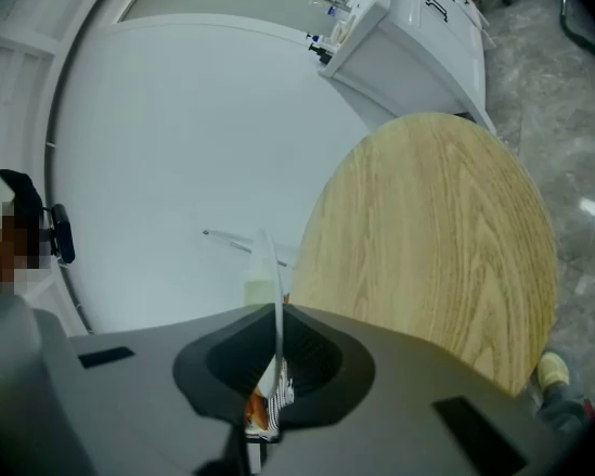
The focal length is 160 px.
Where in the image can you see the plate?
[279, 299]

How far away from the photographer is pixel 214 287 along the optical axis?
1000mm

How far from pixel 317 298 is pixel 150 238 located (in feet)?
3.454

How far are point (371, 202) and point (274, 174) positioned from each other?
0.635 m

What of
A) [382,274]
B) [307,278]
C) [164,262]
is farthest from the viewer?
[164,262]

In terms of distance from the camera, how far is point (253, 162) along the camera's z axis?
29.35 inches

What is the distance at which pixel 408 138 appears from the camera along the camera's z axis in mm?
197

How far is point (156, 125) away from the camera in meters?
0.562

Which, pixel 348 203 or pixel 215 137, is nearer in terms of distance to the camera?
pixel 348 203

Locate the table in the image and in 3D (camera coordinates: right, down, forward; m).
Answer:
(436, 243), at (0.141, 0.008, 0.142)

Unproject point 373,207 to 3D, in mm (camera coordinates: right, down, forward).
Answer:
(124, -48, 255)

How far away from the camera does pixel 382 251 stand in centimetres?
21.6

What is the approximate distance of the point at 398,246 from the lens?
19.0 cm

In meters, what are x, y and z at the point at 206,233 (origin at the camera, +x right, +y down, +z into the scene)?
(-0.514, -0.019, 0.848)

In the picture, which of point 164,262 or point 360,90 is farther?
point 164,262

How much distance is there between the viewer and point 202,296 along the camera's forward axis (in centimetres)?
101.5

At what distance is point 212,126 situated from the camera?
2.091 ft

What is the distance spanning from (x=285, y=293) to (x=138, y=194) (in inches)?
44.14
